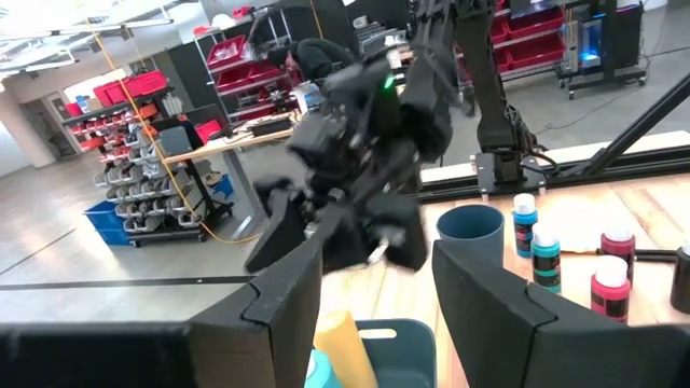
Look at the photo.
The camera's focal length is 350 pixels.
Prompt: Does the hand have to go higher or lower in its camera image to point at the red bottle near <609, 301>?
A: up B: down
Response: B: down

Prompt: my fingertips and the dark blue cup, less than 80cm apart?
A: No B: Yes
Response: B: Yes

Prompt: Would you need to slide right to line up with the red bottle near <609, 301>?
A: No B: Yes
Response: B: Yes

